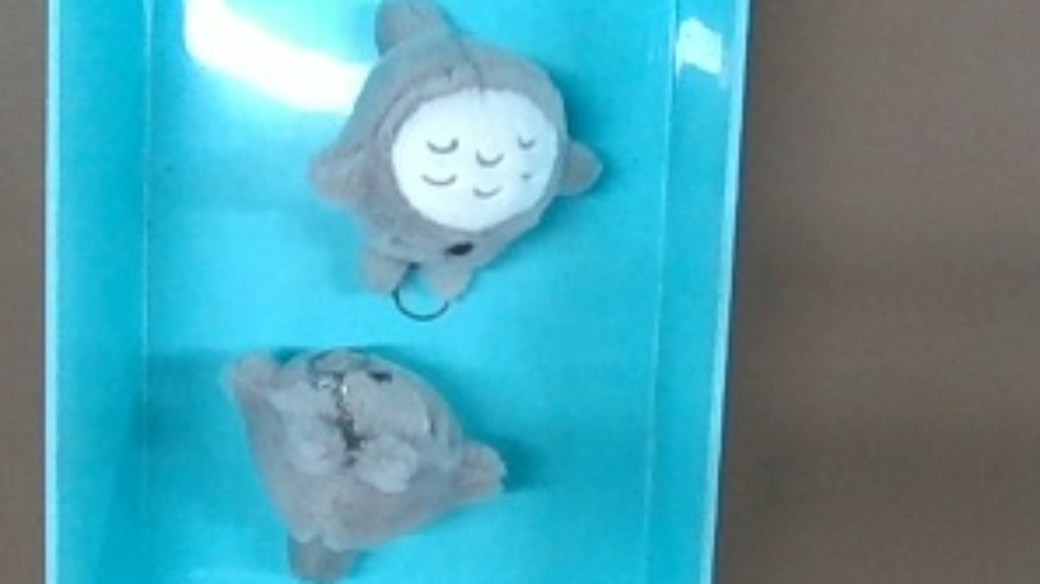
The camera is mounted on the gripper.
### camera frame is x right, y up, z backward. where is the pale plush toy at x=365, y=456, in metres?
-0.051, -0.065, -0.503

